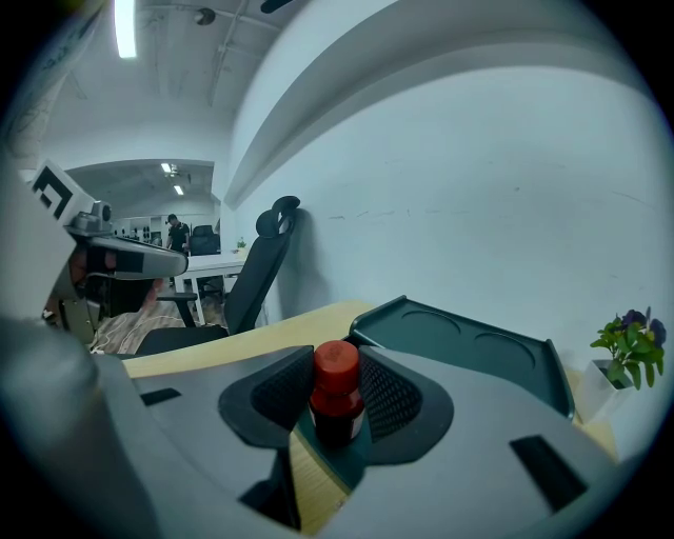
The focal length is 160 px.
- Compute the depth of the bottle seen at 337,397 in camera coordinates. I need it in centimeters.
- The bottle seen at 337,397 sits about 9.7 cm away.
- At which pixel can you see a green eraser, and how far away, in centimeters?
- This photo doesn't show any green eraser.
